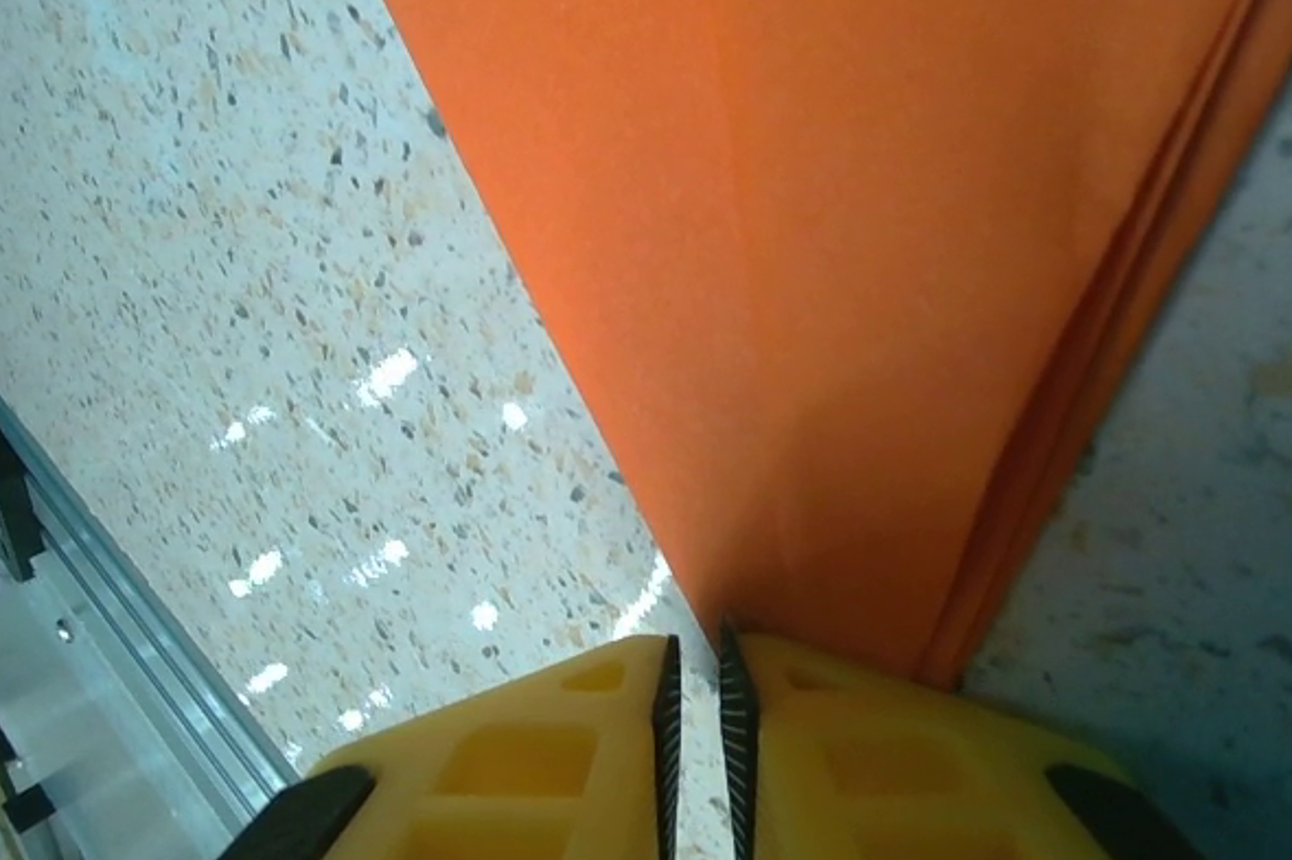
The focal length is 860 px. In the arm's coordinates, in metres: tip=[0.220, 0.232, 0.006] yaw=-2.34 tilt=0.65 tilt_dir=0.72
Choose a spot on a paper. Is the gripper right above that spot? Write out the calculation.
Paper: pixel (866, 154)
Going straight down, the gripper lands at: (721, 661)
Error right in the picture: about 0.015 m
Error up in the picture: about 0.058 m
Picture right, in the arm's axes = (cos(yaw), sin(yaw)) = (cos(-2.34), sin(-2.34)) = (-0.696, -0.718)
Picture up, in the arm's axes = (-sin(yaw), cos(yaw)) = (0.718, -0.696)
Move = error right * picture right + error up * picture up = 0.015 * (-0.696, -0.718) + 0.058 * (0.718, -0.696) = (0.031, -0.051) m
New position = tip + move = (0.220, 0.232) + (0.031, -0.051) = (0.251, 0.181) m
Length of the move = sqrt(0.031^2 + (-0.051)^2) = 0.060 m
Lined up (within 0.02 m)? 0.060 >= 0.02, so no
